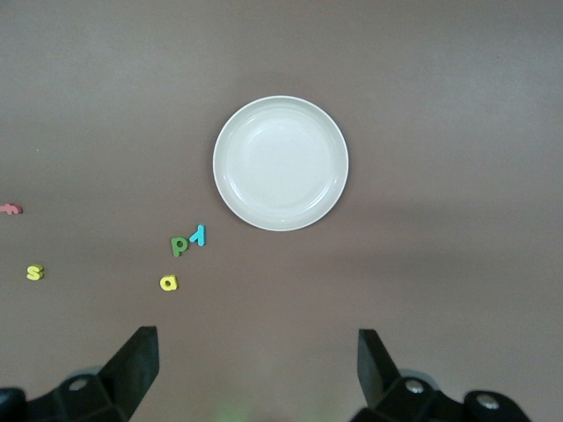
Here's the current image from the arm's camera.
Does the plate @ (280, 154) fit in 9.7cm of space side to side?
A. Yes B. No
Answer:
B.
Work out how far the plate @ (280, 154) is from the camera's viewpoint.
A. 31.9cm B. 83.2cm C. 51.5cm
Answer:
C.
